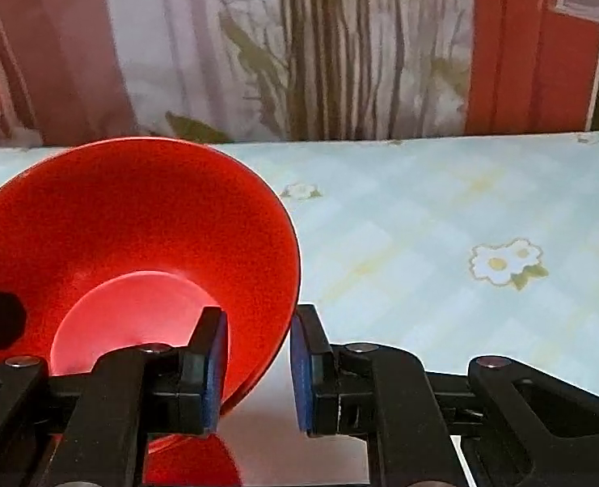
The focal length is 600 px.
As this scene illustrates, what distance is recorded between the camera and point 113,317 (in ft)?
0.617

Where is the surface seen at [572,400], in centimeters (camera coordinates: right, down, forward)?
(4.0, 2.3, 7.9)

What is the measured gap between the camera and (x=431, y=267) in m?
0.338

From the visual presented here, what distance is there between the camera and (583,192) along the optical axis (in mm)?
372

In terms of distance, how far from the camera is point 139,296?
0.627 feet

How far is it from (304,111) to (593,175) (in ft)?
0.774

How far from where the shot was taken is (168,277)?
0.193 meters

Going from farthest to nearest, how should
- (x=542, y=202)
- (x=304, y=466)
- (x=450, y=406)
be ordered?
(x=542, y=202)
(x=304, y=466)
(x=450, y=406)

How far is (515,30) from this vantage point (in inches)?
15.84

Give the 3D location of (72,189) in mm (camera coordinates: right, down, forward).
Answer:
(-71, -16, 180)

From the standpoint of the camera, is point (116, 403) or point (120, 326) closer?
point (116, 403)

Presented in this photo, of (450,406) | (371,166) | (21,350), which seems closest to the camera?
(450,406)

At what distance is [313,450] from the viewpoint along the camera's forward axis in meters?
0.264

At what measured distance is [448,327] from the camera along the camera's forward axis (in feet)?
1.009

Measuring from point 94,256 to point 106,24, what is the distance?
33.0 centimetres

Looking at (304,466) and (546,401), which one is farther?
(304,466)

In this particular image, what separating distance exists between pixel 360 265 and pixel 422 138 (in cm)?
17.2

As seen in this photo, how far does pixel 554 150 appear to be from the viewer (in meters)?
0.410

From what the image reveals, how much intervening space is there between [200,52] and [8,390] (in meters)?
0.421

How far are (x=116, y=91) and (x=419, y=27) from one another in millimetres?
265

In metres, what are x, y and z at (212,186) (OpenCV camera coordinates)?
(-0.025, -0.016, 0.174)

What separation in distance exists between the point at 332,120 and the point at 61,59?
24.2 cm

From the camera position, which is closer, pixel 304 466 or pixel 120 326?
pixel 120 326
